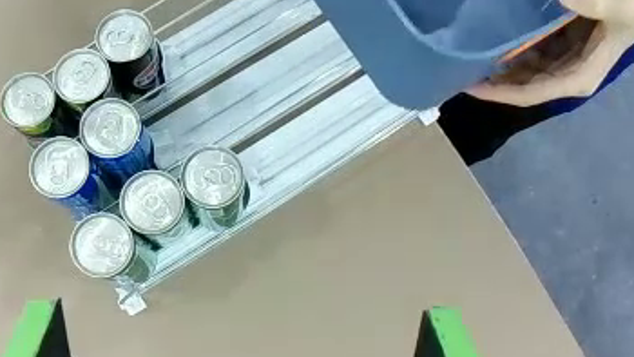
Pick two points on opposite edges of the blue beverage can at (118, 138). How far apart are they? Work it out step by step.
Physical span ≈ 4.9 cm
Endpoints: (91, 155), (142, 124)
Span in pixels = √((142 - 91)² + (155 - 124)²) = 60 px
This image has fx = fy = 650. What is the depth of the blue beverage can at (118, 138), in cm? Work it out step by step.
Distance from the camera = focal length · physical span / span in pixels = 650 · 4.9 / 60 = 53.1 cm
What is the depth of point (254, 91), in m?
0.68
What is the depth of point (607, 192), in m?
1.55
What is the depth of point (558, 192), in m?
1.56
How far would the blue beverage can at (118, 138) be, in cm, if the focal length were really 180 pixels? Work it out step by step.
Distance from the camera = focal length · physical span / span in pixels = 180 · 4.9 / 60 = 14.7 cm
